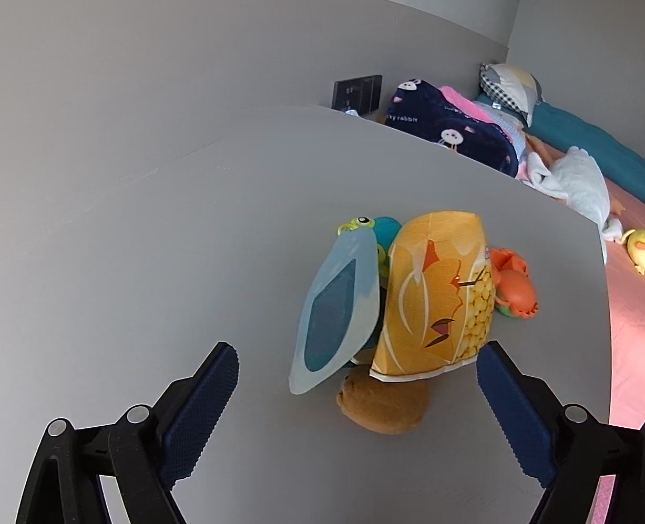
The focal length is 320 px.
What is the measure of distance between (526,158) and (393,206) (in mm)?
953

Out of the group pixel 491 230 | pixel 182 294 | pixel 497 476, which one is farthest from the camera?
pixel 491 230

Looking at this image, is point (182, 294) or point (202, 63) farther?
point (202, 63)

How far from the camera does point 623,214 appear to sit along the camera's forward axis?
37.22 inches

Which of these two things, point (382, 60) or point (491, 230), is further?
point (382, 60)

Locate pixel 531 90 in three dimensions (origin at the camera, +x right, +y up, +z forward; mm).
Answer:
(1195, 1030, 1417)

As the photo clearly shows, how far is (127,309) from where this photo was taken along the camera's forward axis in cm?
19.8

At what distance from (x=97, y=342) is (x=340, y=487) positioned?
17.6 cm

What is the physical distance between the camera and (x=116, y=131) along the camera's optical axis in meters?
0.268

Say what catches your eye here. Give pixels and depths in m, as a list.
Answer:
- pale blue wrapper (336, 309): 0.151 m
- orange corn-print snack wrapper (436, 300): 0.154 m
- grey tabletop (200, 226): 0.267 m

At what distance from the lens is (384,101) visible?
692 mm

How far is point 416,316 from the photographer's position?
0.148 metres

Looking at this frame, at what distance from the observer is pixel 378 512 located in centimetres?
12.2

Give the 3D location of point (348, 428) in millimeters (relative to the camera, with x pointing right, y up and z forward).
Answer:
(12, -88, 155)

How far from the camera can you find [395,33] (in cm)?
58.3

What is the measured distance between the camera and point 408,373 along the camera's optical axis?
14.5 cm

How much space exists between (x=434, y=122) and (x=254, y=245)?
20.10 inches

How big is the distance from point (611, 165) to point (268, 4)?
1.930m
